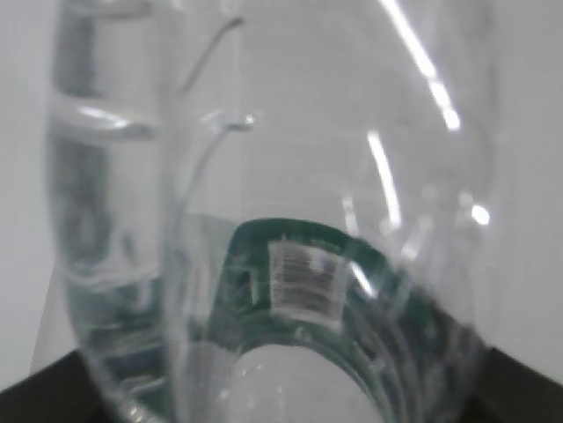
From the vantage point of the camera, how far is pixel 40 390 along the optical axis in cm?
6.6

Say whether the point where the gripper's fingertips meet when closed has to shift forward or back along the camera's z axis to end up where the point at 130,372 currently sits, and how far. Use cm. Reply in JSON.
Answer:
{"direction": "back", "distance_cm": 4.4}

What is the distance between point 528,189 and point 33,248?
17.50 inches

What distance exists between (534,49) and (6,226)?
1.516 ft

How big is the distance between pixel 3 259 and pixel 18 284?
1.49 inches

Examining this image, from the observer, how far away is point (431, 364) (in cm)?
7.8

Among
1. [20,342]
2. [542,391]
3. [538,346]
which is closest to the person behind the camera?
[542,391]

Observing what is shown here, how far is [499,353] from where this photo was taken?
77 mm

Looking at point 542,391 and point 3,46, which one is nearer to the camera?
point 542,391

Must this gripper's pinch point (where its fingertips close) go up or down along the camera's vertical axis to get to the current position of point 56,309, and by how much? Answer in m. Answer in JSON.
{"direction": "down", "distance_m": 0.091}

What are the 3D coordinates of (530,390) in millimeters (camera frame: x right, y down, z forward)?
(37, 29, 65)

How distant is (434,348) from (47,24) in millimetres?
475

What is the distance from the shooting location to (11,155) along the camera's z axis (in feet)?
1.25

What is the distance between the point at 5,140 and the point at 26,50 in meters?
0.09

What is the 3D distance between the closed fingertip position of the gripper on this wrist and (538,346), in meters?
0.29

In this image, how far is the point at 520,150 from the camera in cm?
33.7

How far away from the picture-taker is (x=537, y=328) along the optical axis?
0.33 meters

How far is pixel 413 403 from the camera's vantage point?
0.09 meters

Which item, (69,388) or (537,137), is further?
(537,137)

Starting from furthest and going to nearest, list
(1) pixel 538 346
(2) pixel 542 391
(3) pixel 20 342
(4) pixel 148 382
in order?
(3) pixel 20 342 → (1) pixel 538 346 → (4) pixel 148 382 → (2) pixel 542 391

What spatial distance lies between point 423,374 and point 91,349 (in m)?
0.06

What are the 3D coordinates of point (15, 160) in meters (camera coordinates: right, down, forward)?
(-0.237, -0.031, 0.386)

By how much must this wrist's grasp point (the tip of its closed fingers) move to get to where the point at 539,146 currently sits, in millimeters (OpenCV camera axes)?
(199, -63, 216)

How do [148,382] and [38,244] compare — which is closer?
[148,382]

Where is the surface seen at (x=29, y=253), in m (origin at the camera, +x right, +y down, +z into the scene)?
(-0.243, 0.055, 0.416)

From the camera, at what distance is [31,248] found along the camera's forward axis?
0.42 meters

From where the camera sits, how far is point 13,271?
0.39m
